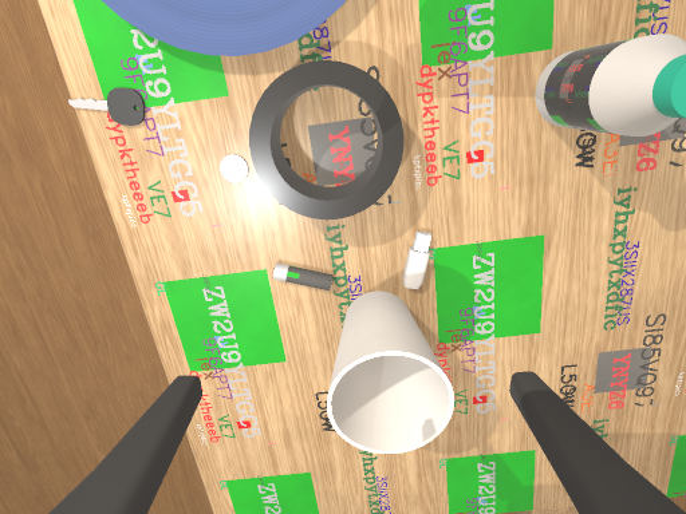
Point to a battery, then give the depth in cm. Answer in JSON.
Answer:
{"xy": [302, 276], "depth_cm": 35.4}

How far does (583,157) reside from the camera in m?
0.331

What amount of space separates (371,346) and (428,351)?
40 mm

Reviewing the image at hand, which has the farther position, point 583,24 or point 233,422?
point 233,422

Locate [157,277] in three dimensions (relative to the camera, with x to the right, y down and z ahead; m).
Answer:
(-0.164, 0.018, 0.369)

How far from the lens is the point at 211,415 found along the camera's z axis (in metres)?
0.424

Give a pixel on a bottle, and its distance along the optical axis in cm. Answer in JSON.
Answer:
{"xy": [616, 86], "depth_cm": 22.7}

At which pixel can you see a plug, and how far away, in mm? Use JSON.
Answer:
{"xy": [417, 261], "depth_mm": 348}

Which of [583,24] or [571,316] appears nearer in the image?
[583,24]

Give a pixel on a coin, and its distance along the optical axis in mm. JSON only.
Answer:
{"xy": [233, 167], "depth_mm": 332}

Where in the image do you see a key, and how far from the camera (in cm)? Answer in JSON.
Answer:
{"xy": [118, 106], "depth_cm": 31.4}

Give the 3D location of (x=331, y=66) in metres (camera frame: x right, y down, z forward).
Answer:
(-0.007, -0.121, 0.264)

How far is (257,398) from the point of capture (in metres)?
0.416

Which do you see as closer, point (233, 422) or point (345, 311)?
point (345, 311)

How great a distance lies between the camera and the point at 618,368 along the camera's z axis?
40.3 cm

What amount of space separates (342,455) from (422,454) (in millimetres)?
85

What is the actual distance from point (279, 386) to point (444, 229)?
0.219 meters

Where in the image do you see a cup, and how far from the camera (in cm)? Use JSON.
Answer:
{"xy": [390, 384], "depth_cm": 34.7}

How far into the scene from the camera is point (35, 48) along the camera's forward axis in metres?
1.049

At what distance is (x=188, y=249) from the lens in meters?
0.360

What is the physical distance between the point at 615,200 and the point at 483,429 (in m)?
0.253

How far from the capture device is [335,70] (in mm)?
265

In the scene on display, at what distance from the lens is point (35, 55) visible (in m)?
1.055
